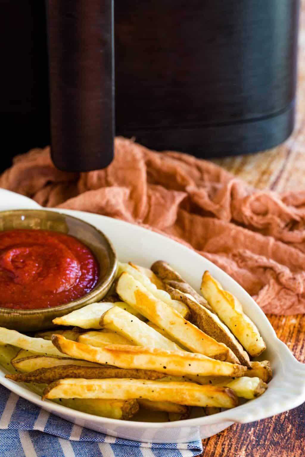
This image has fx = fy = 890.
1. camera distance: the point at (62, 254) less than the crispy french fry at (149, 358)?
No
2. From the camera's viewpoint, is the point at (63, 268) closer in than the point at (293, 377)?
No
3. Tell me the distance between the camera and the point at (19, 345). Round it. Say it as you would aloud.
Forty-seven centimetres
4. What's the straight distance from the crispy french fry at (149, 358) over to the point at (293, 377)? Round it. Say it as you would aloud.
Seven centimetres
